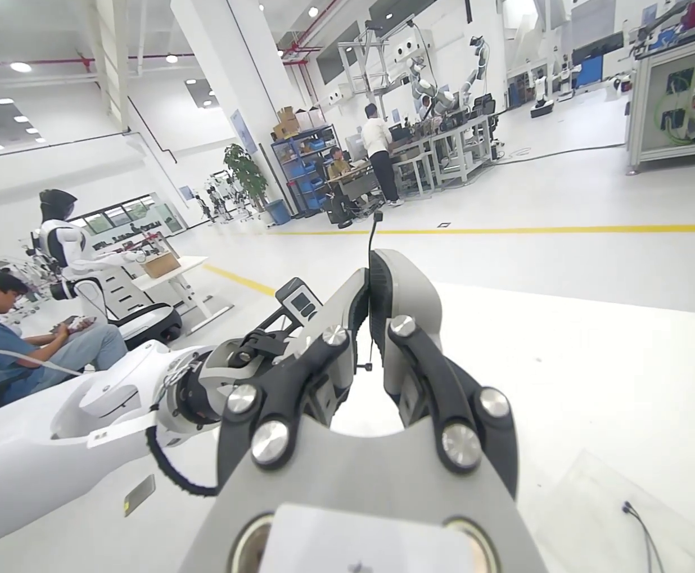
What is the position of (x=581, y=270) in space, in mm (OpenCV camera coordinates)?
(1462, -101, 1440)

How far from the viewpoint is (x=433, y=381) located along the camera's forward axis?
7.0 cm

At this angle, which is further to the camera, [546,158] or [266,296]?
[546,158]

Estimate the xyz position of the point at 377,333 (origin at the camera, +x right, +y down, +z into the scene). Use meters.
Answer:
(0.014, 0.021, 0.114)

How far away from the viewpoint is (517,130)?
4.556 meters

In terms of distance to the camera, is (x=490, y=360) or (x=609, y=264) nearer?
(x=490, y=360)

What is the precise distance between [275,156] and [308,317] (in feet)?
17.561

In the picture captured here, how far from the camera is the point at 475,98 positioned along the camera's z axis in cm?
367.9

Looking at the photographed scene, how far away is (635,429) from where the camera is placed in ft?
0.967

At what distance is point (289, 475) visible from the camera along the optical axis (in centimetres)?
5.9

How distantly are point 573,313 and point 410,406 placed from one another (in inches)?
21.93

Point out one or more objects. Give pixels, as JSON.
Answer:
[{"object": "zip tie", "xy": [378, 217]}]

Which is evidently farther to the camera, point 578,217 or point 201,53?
point 201,53

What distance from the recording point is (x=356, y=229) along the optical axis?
3635 millimetres

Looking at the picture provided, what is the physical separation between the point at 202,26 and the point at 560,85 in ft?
21.967

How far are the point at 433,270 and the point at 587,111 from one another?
16.173 feet

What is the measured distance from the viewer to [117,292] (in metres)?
3.081

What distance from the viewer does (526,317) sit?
0.489 meters
